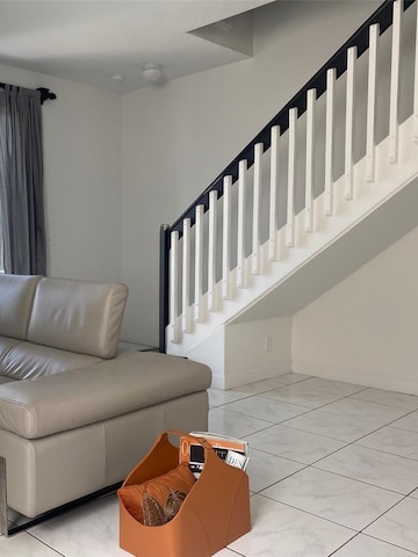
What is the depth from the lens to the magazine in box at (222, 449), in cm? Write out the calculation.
Edges: (180, 455), (248, 455)
Actual size across the view ≈ 26.0 cm
Apparent size = 248 − 180 = 68 px
Focal length ≈ 550 px
Distance = focal length × actual size ÷ apparent size = 550 × 26.0 ÷ 68 = 210.3 cm
